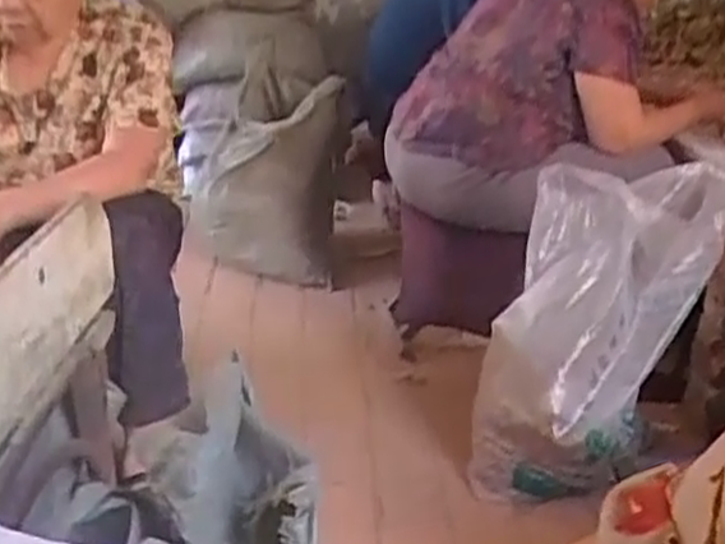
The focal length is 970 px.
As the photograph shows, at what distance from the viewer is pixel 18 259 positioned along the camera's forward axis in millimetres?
989

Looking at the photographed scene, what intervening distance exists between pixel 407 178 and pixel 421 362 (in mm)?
403

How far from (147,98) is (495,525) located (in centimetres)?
86.0

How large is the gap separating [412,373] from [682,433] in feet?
1.785

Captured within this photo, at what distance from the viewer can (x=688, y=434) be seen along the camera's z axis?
1.816 m

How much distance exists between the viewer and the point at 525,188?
2.018m

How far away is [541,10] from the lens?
202.4 centimetres

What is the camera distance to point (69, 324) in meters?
1.151

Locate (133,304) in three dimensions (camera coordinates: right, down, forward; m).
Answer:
(-0.319, 0.045, 1.366)

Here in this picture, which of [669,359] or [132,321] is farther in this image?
[669,359]

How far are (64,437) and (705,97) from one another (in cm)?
156.5

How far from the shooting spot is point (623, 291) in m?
1.562

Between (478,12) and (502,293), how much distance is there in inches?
24.33

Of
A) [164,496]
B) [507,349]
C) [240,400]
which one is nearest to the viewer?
[164,496]

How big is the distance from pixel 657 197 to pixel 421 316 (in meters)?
0.640

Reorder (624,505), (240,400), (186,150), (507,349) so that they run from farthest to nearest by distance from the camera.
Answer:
(186,150), (507,349), (240,400), (624,505)

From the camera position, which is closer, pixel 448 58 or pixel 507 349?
pixel 507 349

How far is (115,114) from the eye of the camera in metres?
1.431

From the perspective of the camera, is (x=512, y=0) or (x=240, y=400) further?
(x=512, y=0)

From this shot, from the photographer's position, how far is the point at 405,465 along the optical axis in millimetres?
1707

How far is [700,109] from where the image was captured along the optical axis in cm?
208.7

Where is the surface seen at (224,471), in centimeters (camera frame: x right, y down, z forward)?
(-11.6, 16.7, 81.7)

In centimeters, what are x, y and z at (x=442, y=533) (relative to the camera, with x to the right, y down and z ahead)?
(12.7, 41.4, 154.0)
